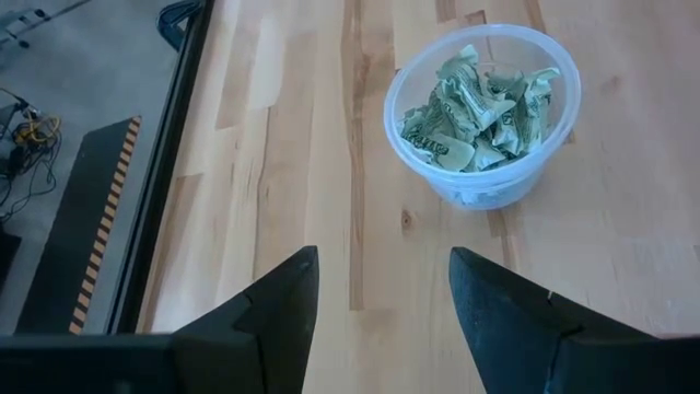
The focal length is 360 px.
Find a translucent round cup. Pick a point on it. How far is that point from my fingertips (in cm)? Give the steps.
Where the fingertips would meet: pixel (386, 262), depth ≈ 11.0 cm
Translucent round cup: pixel (514, 45), depth ≈ 21.0 cm
Ahead = object depth - fingertip depth = 21.0 - 11.0 = 10.0 cm
Right of the fingertips ≈ 8.6 cm
Down from the fingertips ≈ -11.2 cm
Distance = √(ahead² + right² + down²) = √(10.0² + 8.6² + (-11.2)²) = 17.3 cm
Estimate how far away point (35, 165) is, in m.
2.31
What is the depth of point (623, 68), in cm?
25.8
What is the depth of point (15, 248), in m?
2.01
